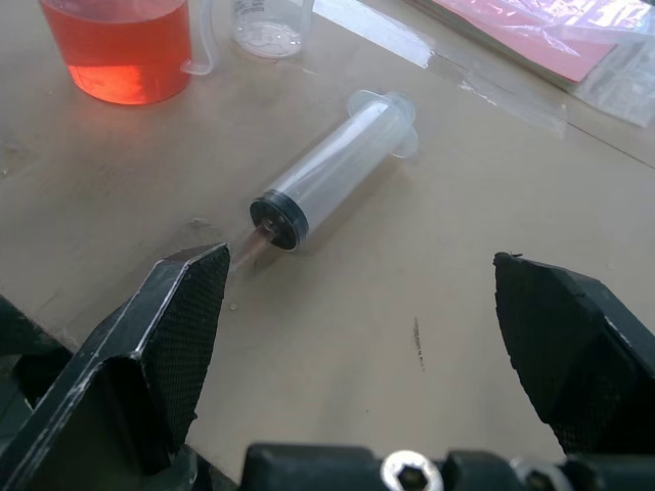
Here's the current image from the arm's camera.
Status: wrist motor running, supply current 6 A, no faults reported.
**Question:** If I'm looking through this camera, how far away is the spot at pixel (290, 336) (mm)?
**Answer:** 196 mm.

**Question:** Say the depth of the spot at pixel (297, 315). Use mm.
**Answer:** 202 mm.

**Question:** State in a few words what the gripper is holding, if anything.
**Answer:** Nothing; its jaws are open

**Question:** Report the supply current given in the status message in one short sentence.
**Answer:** The supply current is 6 A.

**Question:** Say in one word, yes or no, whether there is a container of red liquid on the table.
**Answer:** Yes

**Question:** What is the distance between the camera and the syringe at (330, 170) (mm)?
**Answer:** 236 mm.

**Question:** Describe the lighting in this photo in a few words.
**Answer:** Soft, with some glare on the table

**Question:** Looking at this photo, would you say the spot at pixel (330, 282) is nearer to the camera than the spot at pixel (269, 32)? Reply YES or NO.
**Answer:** YES.

